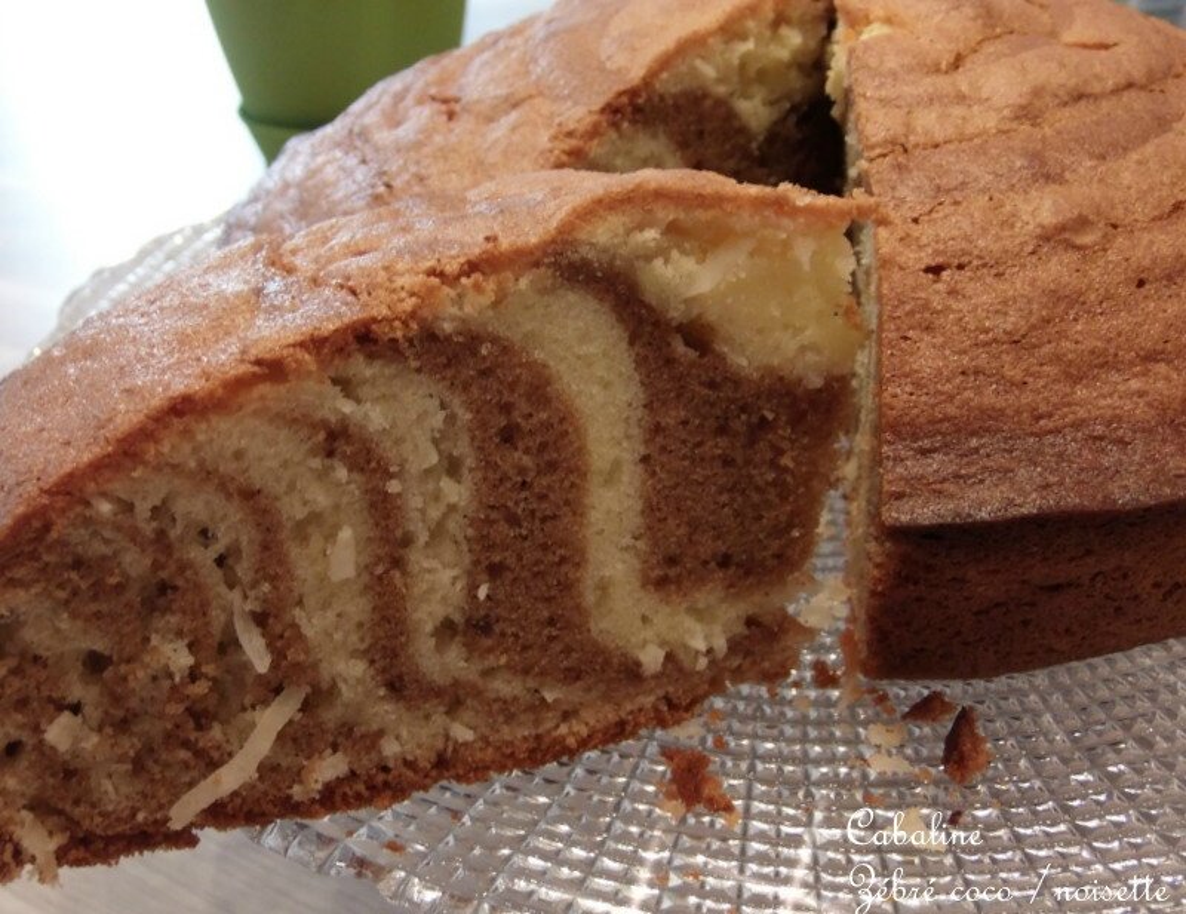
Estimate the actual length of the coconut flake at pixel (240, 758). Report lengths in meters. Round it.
About 0.02 meters
